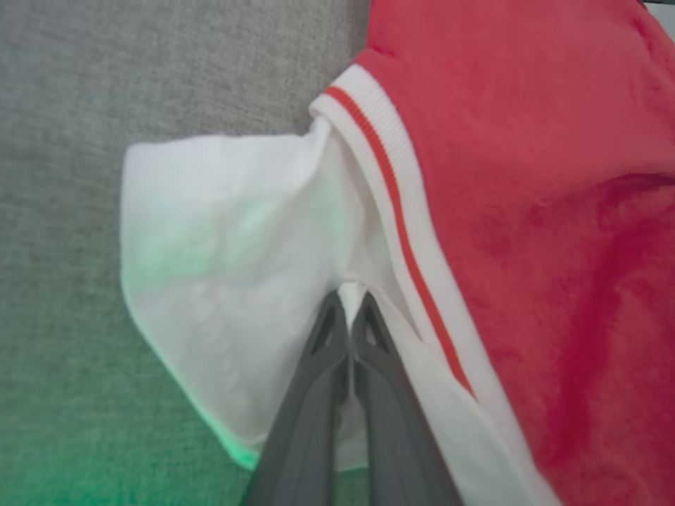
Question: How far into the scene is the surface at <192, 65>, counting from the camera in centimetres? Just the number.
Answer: 9.2

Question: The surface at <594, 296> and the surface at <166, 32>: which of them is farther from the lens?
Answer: surface at <594, 296>

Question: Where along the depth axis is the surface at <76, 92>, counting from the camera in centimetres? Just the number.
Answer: 8.0

